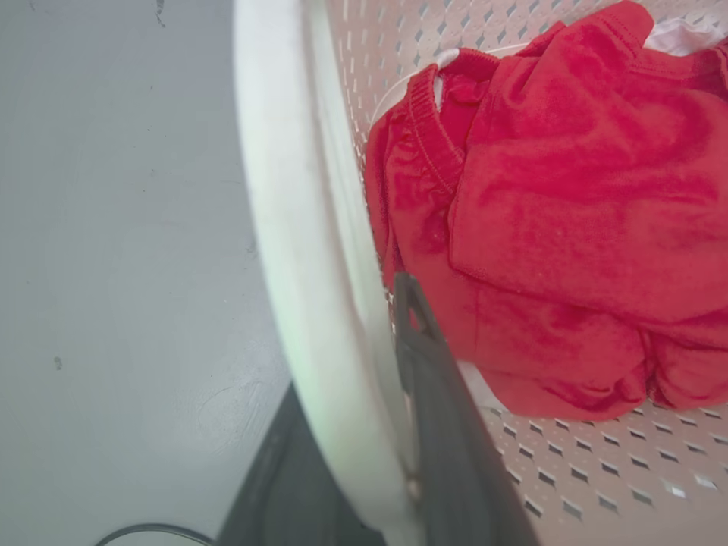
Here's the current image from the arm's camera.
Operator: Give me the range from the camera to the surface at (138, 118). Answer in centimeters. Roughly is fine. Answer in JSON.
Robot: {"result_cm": 43}
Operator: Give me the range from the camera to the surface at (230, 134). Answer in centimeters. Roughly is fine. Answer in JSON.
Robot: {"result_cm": 42}
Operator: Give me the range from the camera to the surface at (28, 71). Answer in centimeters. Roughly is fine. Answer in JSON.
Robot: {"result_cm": 43}
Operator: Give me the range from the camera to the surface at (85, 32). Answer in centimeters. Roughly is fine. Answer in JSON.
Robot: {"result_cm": 43}
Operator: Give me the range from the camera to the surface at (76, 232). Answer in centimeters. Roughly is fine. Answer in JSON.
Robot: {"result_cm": 43}
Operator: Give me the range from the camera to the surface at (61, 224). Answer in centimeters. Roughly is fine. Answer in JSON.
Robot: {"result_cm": 43}
